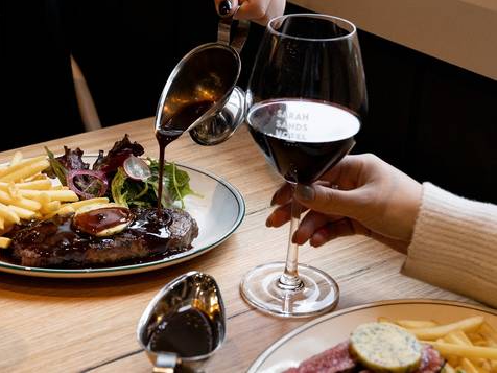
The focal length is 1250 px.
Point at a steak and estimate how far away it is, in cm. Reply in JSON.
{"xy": [108, 248], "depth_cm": 105.0}
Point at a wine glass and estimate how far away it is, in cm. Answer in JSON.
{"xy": [302, 137], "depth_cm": 96.0}
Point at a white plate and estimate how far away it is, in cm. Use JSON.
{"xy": [203, 209], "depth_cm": 118.1}
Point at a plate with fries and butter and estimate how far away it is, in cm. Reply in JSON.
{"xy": [97, 213], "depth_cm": 107.2}
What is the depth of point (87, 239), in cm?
105.7
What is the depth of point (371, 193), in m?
1.003
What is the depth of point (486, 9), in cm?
130.6
